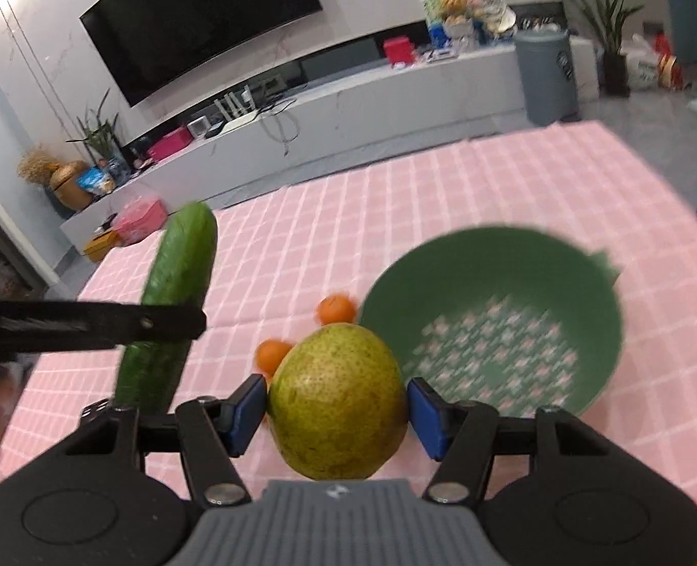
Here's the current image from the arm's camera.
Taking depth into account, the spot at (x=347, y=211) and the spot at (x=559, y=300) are 1.2 feet apart.
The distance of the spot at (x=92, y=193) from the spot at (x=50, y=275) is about 2.5 feet.
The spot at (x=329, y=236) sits 1.8 feet from the camera.
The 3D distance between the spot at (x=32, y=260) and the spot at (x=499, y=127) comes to 10.2 feet.
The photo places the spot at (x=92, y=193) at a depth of 6.8 feet.
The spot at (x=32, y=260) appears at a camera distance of 6.9 feet.
